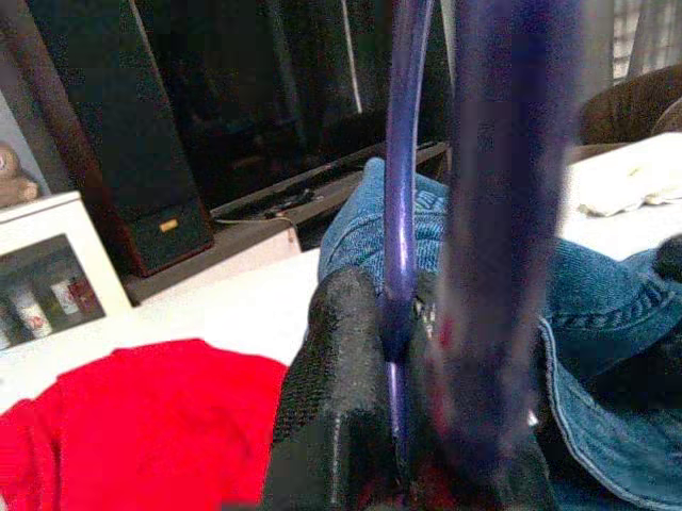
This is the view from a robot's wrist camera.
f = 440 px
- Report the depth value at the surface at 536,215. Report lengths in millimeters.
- 55mm
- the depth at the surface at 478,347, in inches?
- 2.4in
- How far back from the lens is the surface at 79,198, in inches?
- 41.0in
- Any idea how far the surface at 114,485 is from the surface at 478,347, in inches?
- 13.3in
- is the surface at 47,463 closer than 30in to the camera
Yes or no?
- yes
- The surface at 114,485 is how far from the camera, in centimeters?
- 30.5cm
